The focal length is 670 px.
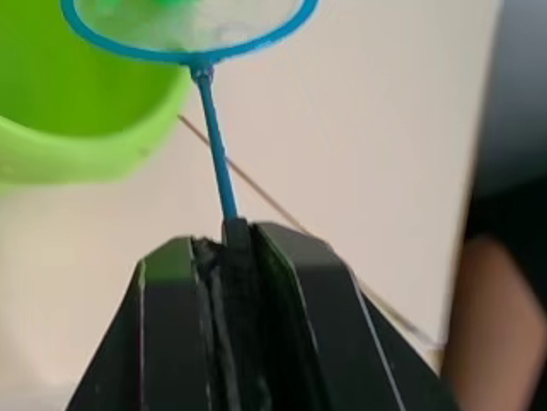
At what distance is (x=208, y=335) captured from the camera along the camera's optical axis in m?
0.069

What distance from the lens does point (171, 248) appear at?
83mm

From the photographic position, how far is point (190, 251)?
81 mm

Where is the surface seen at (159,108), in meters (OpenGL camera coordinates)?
(-0.035, 0.030, -0.204)

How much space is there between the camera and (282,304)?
0.239ft

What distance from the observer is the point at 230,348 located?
0.071m

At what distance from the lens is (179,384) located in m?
0.060

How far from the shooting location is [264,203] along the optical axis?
374 millimetres

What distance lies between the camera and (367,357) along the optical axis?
64mm

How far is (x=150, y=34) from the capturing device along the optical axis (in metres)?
0.187
